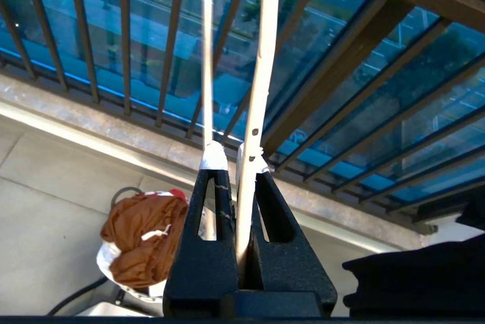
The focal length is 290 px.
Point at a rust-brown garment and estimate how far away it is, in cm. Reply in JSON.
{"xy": [142, 214], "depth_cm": 88.1}
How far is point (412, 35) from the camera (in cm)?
60.2
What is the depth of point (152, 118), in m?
1.150
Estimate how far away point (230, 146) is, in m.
1.157
